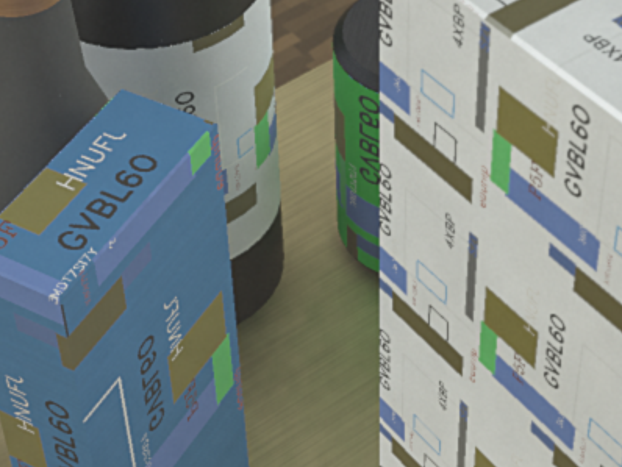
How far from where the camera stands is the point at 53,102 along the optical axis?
517mm

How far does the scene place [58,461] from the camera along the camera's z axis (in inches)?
20.44

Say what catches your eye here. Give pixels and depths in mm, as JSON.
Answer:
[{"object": "box", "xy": [116, 356], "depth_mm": 498}]

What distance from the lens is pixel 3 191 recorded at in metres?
0.532

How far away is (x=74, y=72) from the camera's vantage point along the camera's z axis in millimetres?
517

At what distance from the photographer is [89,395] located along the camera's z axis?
491mm

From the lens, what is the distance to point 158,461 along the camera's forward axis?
1.813ft

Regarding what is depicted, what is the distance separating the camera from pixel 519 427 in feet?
1.192
